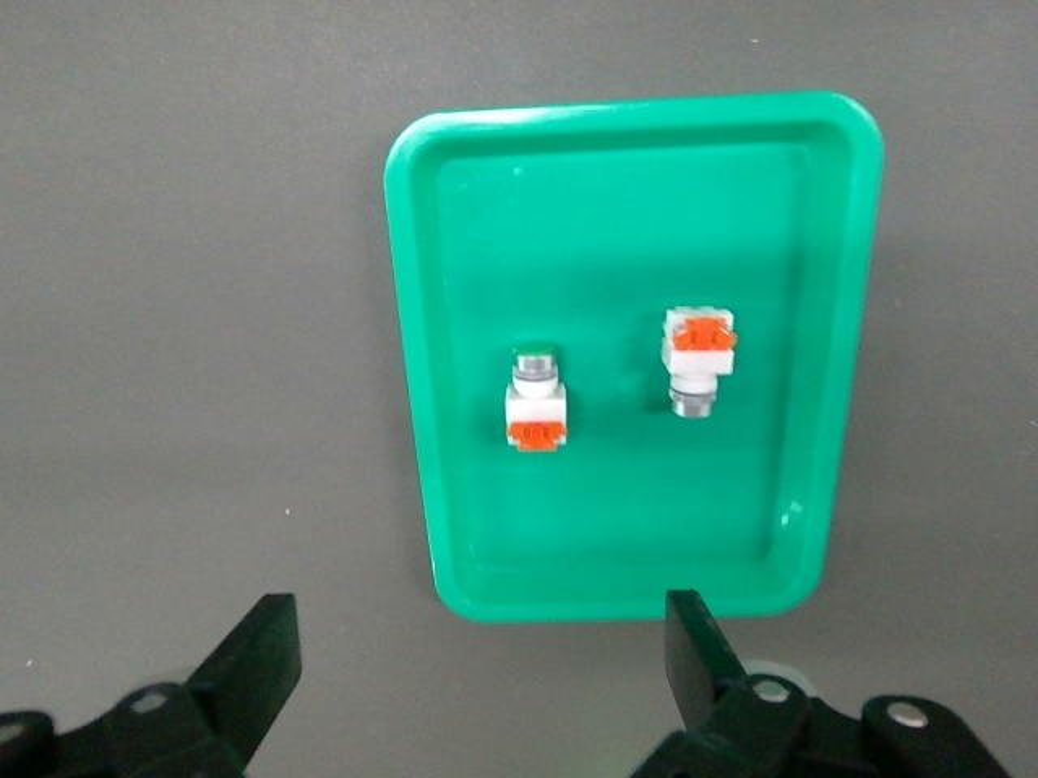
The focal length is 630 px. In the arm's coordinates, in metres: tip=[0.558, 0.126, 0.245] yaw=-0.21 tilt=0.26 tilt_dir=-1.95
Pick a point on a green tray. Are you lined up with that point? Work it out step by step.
Green tray: pixel (557, 226)
Going straight down, the gripper lands at: (522, 373)
Offset right in the image ≈ 0.021 m
Offset up in the image ≈ 0.084 m
Image right, in the arm's axes = (cos(yaw), sin(yaw)) = (cos(-0.21), sin(-0.21)) = (0.978, -0.208)
Image up, in the arm's axes = (-sin(yaw), cos(yaw)) = (0.208, 0.978)
Move = offset right × image right + offset up × image up = 0.021 × (0.978, -0.208) + 0.084 × (0.208, 0.978) = (0.038, 0.078) m
New position = tip + move = (0.558, 0.126) + (0.038, 0.078) = (0.596, 0.204) m
Distance to move = √(0.038² + 0.078²) = 0.087 m
Lined up (within 0.02 m)? 0.087 ≥ 0.02, so no
